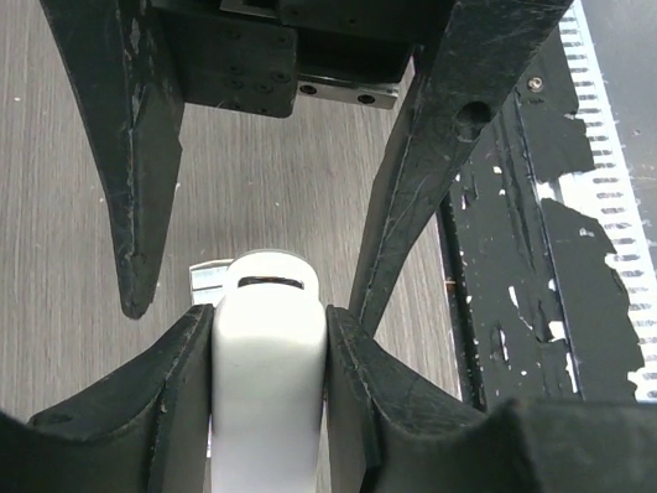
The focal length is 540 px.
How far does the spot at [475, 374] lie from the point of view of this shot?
347 millimetres
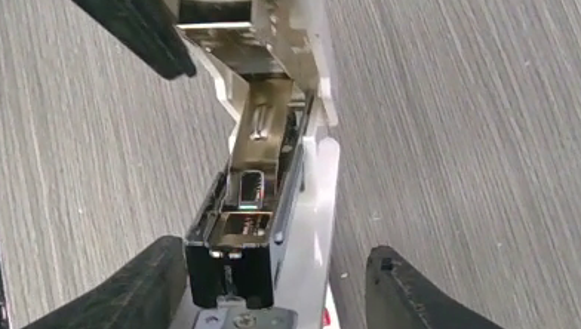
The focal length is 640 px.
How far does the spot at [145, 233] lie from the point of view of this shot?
330 millimetres
